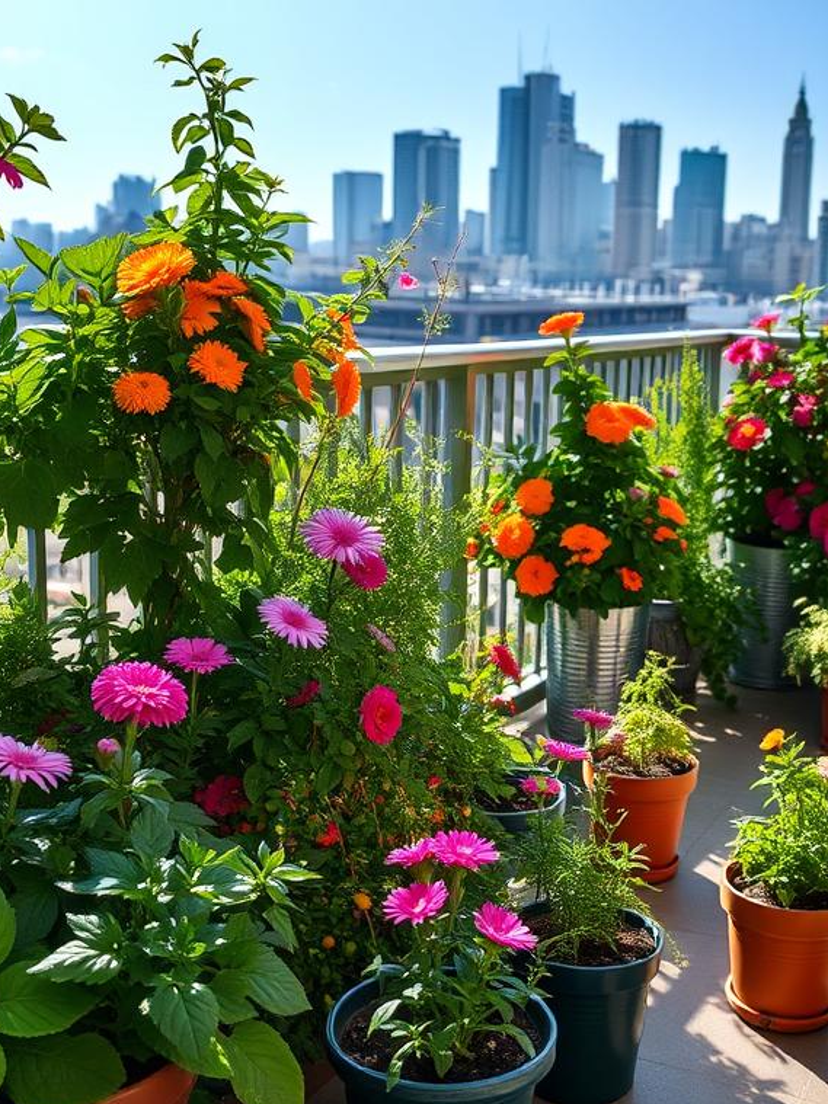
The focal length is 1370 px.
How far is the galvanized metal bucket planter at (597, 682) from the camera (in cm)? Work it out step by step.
Edges: (583, 608), (582, 740)
Real size ≈ 35.2 cm
Size in the image = √((583 − 582)² + (740 − 608)²) = 132 px
Depth = focal length × real size ÷ size in the image = 1370 × 35.2 ÷ 132 = 365.3 cm
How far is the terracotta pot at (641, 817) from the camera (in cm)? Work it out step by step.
Edges: (651, 776), (651, 884)
Real size ≈ 23.0 cm
Size in the image = 884 − 776 = 108 px
Depth = focal length × real size ÷ size in the image = 1370 × 23.0 ÷ 108 = 291.8 cm
